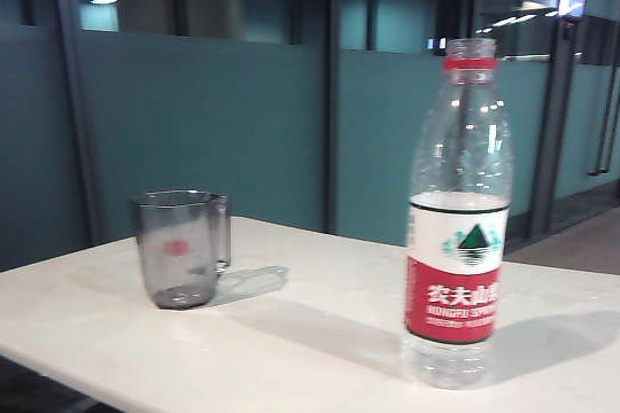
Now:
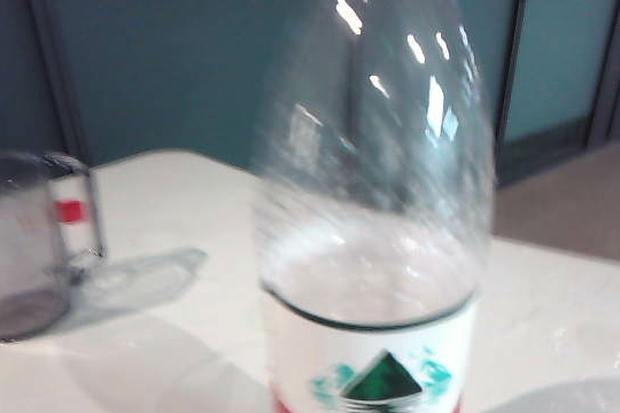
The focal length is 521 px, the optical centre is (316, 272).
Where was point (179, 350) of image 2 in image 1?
[298, 310]
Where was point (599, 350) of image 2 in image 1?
[558, 304]
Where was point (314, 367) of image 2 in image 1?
[443, 236]
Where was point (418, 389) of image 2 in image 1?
[488, 245]
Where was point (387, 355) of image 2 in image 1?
[477, 224]
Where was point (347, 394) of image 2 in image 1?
[459, 246]
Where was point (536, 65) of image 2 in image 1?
hidden
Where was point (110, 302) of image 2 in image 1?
[237, 291]
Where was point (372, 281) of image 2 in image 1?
[471, 195]
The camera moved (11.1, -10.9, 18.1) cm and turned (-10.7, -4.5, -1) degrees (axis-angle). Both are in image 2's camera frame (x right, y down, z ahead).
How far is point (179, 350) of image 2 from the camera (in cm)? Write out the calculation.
Match in image 1: (298, 310)
Lens distortion: small
Corrected for the turn = (298, 310) rotated by (10.7, 4.5, 1) degrees = (339, 212)
Parallax in x = 339 - 179 = 160 px
Pixels from centre = 339 - 316 = 23 px
Depth = (focal length · move right - pixels from centre · move ahead) / parallax = (521 · 11.1 - 23 · 18.1) / 160 = (5783.1 - 416.3) / 160 = 5366.8 / 160 = 33.5 cm
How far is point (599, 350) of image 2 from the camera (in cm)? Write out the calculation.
Match in image 1: (558, 304)
Lens distortion: small
Corrected for the turn = (558, 304) rotated by (10.7, 4.5, 1) degrees = (612, 210)
Parallax in y = 210 - 350 = -140 px
Pixels from centre = 210 - 272 = -62 px
Depth = (focal length · move down - pixels from centre · move ahead) / parallax = (521 · (-10.9) - (-62) · 18.1) / (-140) = (-5678.9 - (-1122.2)) / (-140) = -4556.7 / (-140) = 32.5 cm
